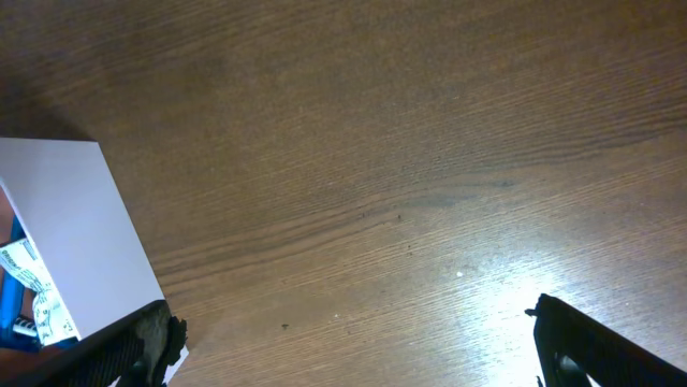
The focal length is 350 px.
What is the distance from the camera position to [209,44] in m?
0.269

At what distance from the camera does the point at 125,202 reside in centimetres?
28.0

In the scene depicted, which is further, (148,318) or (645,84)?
(645,84)

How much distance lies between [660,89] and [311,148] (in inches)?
11.24

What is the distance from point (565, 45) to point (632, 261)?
0.191 m

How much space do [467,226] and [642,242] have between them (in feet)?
0.499

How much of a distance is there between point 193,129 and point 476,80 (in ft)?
0.746

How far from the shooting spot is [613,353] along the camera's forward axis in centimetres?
6.5

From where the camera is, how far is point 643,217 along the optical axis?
290mm

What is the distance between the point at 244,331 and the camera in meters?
0.295

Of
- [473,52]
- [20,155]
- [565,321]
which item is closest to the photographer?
[565,321]

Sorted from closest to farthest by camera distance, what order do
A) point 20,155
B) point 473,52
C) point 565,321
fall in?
1. point 565,321
2. point 20,155
3. point 473,52

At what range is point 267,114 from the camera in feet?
0.903

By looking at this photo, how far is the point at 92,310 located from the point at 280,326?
136mm

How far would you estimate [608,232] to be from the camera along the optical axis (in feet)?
0.955

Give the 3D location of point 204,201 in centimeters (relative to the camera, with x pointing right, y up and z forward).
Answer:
(-11.0, -0.7, 28.1)

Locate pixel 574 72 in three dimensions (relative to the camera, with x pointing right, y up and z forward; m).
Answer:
(0.188, 0.096, 0.276)

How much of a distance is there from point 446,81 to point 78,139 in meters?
0.295

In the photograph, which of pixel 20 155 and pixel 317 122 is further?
pixel 317 122

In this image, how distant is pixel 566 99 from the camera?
278 mm

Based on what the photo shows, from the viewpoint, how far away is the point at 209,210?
0.926ft

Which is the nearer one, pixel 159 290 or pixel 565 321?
pixel 565 321

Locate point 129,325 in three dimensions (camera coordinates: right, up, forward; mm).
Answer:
(-46, -29, 76)
